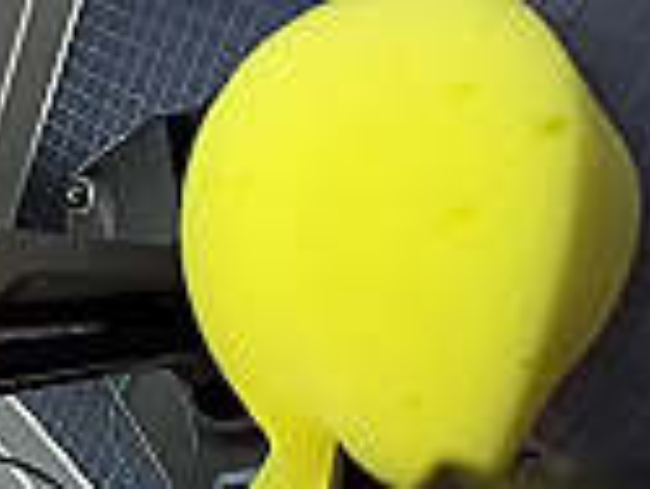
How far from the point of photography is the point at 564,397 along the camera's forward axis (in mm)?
643

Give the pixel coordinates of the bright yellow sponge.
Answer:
(403, 236)

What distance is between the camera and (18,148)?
1152 millimetres

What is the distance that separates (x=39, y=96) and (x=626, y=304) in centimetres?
132.2

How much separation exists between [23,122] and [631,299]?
134.4 centimetres

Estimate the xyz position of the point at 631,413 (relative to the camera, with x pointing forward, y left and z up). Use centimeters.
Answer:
(61.1, -40.4, -22.3)

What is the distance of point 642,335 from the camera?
1.992 feet

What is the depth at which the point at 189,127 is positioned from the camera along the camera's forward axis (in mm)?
625

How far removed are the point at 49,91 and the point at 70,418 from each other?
32.53 inches

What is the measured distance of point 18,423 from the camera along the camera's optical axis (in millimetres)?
1096

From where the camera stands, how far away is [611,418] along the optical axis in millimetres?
621

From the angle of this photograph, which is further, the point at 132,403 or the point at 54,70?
the point at 54,70

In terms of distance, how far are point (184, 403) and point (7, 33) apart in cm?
101.8

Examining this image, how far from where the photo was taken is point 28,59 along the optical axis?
107.1 cm

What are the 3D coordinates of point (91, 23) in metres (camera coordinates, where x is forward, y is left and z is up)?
(1.066, 0.562, 0.531)

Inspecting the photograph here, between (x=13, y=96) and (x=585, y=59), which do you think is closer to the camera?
(x=585, y=59)

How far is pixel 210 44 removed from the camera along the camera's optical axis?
2.982 feet

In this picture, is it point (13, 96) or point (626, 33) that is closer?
point (626, 33)
